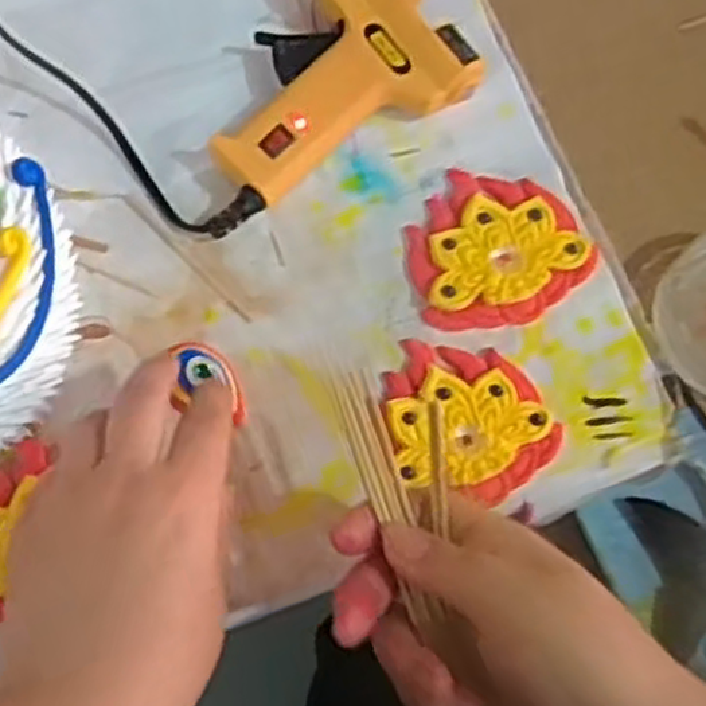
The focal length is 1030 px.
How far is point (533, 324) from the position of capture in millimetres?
464

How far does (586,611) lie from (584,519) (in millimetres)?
272

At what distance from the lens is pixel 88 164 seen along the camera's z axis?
47.3 cm

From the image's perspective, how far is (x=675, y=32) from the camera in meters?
0.70

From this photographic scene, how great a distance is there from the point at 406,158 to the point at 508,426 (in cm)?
13.8

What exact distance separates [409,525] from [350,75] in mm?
212

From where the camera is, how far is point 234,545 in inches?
16.62

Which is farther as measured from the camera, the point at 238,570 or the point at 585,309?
the point at 585,309

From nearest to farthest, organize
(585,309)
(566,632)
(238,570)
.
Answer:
(566,632) → (238,570) → (585,309)

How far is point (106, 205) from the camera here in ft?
1.54

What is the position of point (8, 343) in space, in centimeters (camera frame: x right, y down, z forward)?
(-13.5, -0.4, 39.3)

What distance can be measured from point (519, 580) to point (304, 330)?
0.543ft

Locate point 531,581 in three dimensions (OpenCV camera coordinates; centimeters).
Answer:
(5.7, 7.4, 33.6)

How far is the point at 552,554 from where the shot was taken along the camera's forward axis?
0.35 metres

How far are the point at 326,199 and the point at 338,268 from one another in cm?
3.6

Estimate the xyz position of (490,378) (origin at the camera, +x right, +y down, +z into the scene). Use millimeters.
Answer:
(58, 11, 447)

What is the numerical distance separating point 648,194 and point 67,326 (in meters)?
0.41

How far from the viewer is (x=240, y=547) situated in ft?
1.39

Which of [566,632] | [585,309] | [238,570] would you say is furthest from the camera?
[585,309]

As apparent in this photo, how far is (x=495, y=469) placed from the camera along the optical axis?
17.00 inches

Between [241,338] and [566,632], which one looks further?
[241,338]

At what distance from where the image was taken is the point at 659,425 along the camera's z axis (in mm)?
448

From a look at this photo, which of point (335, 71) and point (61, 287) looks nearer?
point (61, 287)
